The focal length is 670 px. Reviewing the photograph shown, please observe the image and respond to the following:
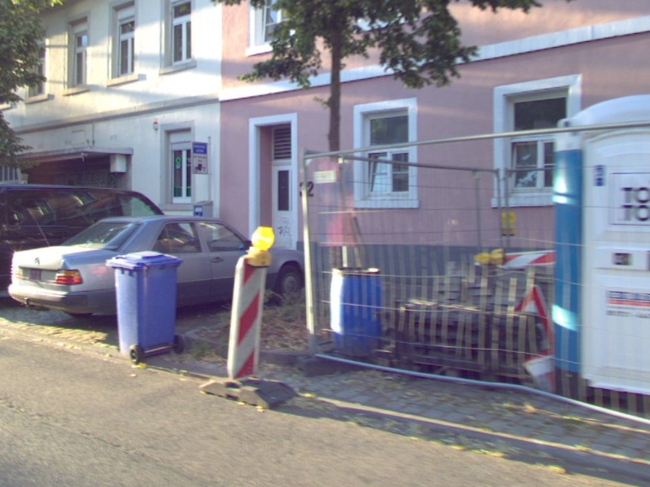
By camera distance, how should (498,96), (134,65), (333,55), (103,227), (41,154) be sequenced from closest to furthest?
(333,55)
(103,227)
(498,96)
(134,65)
(41,154)

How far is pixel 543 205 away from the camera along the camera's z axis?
11.7 meters

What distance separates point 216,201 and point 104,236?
776 centimetres

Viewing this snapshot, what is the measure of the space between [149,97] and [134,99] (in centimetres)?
64

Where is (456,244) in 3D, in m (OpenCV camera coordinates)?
(2.38, 0.00, 12.70)

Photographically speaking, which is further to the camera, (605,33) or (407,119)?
(407,119)

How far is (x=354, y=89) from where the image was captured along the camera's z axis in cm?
1380

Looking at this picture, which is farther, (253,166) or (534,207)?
(253,166)

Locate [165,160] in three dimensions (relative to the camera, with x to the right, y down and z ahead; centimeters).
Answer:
(-428, -216, 1746)

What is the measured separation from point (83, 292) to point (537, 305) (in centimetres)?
497

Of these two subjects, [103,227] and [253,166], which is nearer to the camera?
[103,227]

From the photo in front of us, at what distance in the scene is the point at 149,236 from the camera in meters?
8.59

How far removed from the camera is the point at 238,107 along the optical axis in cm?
1575

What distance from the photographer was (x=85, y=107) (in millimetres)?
19400

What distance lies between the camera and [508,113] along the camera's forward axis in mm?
12148

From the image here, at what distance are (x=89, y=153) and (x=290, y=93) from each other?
6167 millimetres

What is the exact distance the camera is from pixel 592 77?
440 inches

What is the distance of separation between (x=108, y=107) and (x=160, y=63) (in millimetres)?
2482

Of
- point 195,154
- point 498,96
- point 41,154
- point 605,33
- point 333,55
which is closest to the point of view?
point 333,55

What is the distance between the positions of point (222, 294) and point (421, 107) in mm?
5774

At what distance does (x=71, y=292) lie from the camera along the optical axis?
25.2ft

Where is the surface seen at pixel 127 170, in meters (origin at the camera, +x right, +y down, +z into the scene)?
(-5.56, -1.98, 18.29)

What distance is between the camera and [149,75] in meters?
17.7
